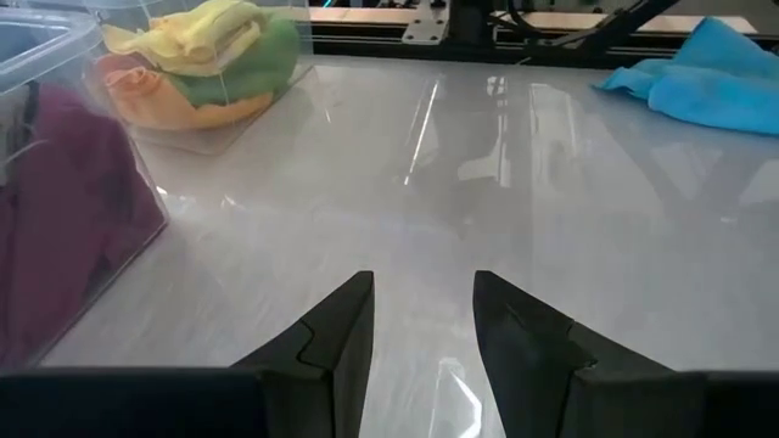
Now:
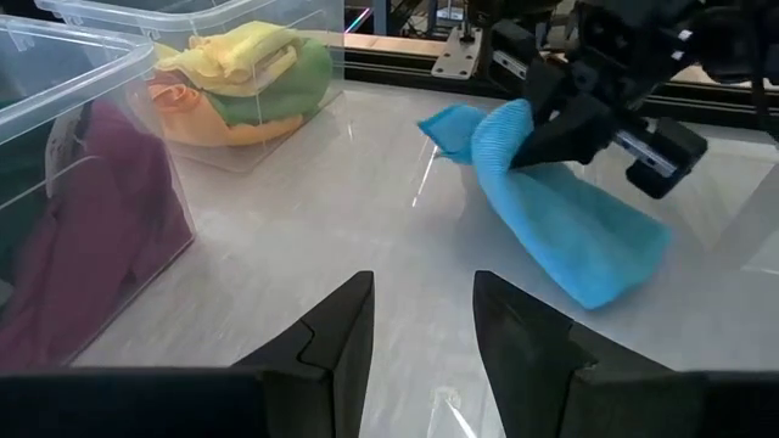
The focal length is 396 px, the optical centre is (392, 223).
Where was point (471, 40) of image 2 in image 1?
[442, 5]
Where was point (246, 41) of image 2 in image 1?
[205, 18]
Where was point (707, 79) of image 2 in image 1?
[683, 26]
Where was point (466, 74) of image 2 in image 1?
[437, 40]
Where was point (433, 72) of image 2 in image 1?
[404, 39]
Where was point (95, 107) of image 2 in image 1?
[42, 90]
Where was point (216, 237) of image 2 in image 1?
[189, 220]
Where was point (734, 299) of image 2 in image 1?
[704, 242]
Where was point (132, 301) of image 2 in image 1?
[108, 287]
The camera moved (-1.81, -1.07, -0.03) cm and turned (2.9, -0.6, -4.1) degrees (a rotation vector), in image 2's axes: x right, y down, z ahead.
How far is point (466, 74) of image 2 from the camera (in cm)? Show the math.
Match in image 1: (437, 40)
Lens distortion: small
Without the rotation = (437, 40) rotated by (-2.9, 0.6, 4.1) degrees = (452, 67)
Parallax in x = 452 − 466 = -14 px
Pixels from centre = 452 − 392 = 60 px
Depth = (focal length × move right − pixels from centre × move ahead) / parallax = (396 × (-1.81) − 60 × (-0.03)) / (-14) = (-716.76 − (-1.8)) / (-14) = -714.96 / (-14) = 51.1 cm
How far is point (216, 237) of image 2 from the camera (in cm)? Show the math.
Match in image 1: (189, 220)
Lens distortion: small
Without the rotation = (189, 220) rotated by (-2.9, 0.6, 4.1) degrees = (194, 226)
Parallax in x = 194 − 216 = -22 px
Pixels from centre = 194 − 392 = -198 px
Depth = (focal length × move right − pixels from centre × move ahead) / parallax = (396 × (-1.81) − (-198) × (-0.03)) / (-22) = (-716.76 − 5.94) / (-22) = -722.7 / (-22) = 32.9 cm
